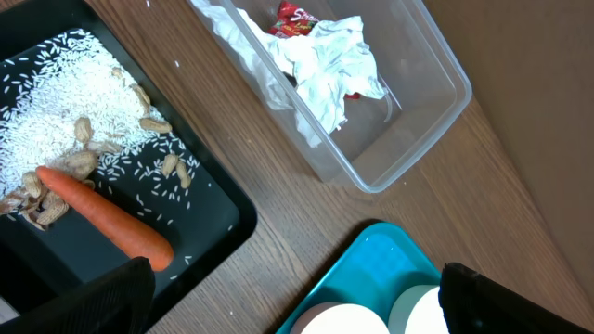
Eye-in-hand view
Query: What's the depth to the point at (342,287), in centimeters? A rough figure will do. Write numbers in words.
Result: thirty-six centimetres
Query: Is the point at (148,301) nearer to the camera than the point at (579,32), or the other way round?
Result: the point at (148,301)
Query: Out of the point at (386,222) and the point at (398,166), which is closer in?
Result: the point at (398,166)
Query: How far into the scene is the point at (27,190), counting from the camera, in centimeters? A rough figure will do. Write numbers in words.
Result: twenty-five centimetres
